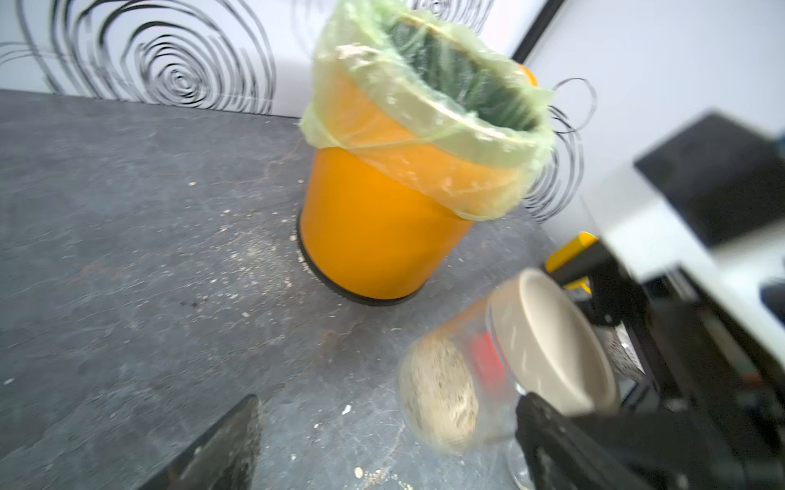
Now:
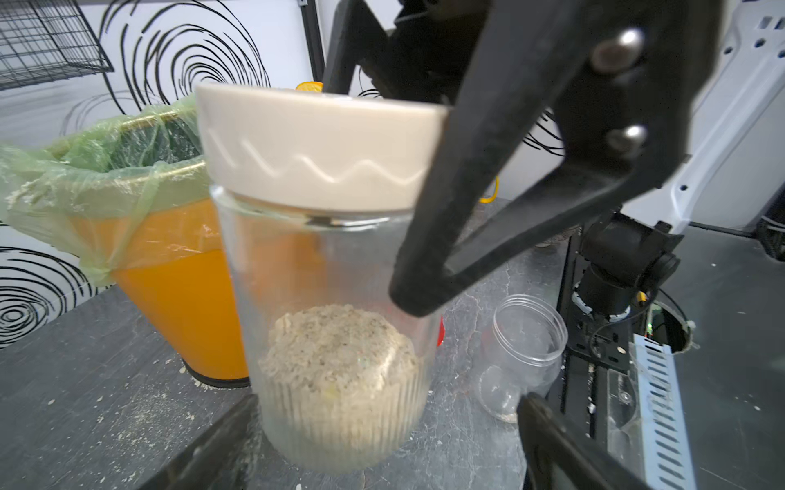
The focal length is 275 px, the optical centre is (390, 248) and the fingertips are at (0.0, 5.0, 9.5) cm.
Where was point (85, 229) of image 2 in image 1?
[370, 114]
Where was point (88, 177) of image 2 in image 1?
[417, 82]
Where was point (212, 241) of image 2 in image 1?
[441, 194]
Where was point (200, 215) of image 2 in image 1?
[457, 170]
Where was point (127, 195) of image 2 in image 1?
[435, 122]
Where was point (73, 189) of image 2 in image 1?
[399, 82]
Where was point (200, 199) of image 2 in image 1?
[472, 161]
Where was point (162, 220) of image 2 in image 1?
[430, 154]
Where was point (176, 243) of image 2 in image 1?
[415, 174]
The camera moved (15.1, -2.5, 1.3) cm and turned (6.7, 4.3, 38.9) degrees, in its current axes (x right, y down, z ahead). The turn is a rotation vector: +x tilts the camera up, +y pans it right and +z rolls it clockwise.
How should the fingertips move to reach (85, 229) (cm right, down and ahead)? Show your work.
Match in image 1: (370, 114)
Lens distortion: small
Without the rotation = (370, 114) rotated by (-6.7, -4.3, -38.9) degrees = (284, 195)
Shift in x = 284 - 85 = 199 px
Pixels from centre = 284 - 390 = -106 px
Depth = (focal length * move right - pixels from centre * move ahead) / shift = (275 * 15.1 - (-106) * 1.3) / 199 = (4152.5 - (-137.8)) / 199 = 4290.3 / 199 = 21.6 cm
Right of the camera = (x - centre x) * depth / focal length = (85 - 390) * 21.6 / 275 = -24.0 cm
Down from the camera = (y - centre y) * depth / focal length = (229 - 248) * 21.6 / 275 = -1.5 cm
From the fingertips = (right, down, depth) - fingertips = (-24.0, -1.5, 21.6) - (0.0, 5.0, 9.5) = (-24.0, -6.5, 12.1) cm
Between the fingers? no
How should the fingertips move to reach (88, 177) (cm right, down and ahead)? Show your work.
Match in image 1: (417, 82)
Lens distortion: small
Without the rotation = (417, 82) rotated by (-6.7, -4.3, -38.9) degrees = (302, 145)
Shift in x = 302 - 88 = 214 px
Pixels from centre = 302 - 390 = -88 px
Depth = (focal length * move right - pixels from centre * move ahead) / shift = (275 * 15.1 - (-88) * 1.3) / 214 = (4152.5 - (-114.4)) / 214 = 4266.9 / 214 = 19.9 cm
Right of the camera: about -21.9 cm
Down from the camera: about -4.8 cm
From the fingertips = (right, down, depth) - fingertips = (-21.9, -4.8, 19.9) - (0.0, 5.0, 9.5) = (-21.9, -9.8, 10.4) cm
Between the fingers? no
